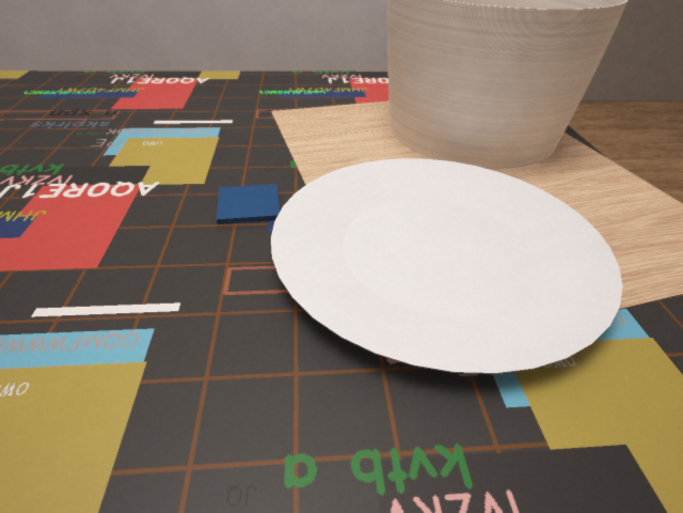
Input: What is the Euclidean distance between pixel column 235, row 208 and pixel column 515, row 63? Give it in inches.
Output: 10.4
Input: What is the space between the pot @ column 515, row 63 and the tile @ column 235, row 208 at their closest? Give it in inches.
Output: 6.2
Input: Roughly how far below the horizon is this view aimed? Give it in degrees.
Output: 39
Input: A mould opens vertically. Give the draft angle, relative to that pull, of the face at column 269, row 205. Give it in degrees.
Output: 90
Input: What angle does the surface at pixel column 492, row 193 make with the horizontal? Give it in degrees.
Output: 13
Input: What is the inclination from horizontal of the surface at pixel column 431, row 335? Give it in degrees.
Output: 12
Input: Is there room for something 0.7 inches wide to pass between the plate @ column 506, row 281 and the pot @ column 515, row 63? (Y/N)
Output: Y.
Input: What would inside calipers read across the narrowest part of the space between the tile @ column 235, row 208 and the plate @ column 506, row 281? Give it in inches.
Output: 0.6
